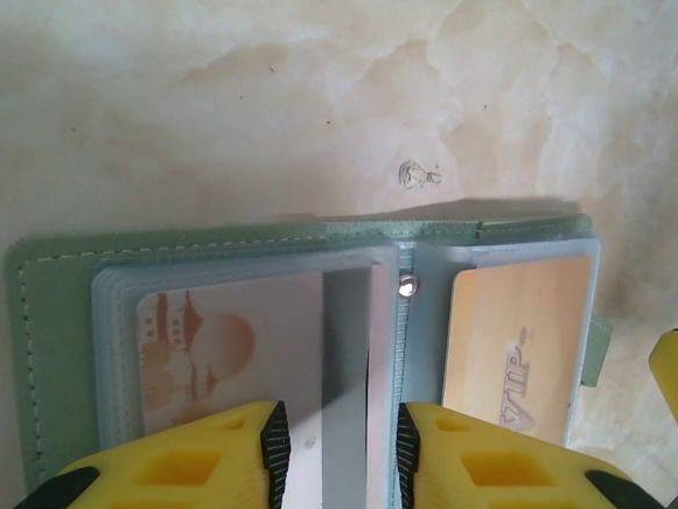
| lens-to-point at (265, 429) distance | 3.1 inches |
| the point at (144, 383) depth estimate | 3.2 inches |
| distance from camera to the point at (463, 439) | 2.9 inches |
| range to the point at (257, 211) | 3.7 inches |
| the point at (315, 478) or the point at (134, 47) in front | the point at (134, 47) |
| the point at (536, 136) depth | 5.4 inches |
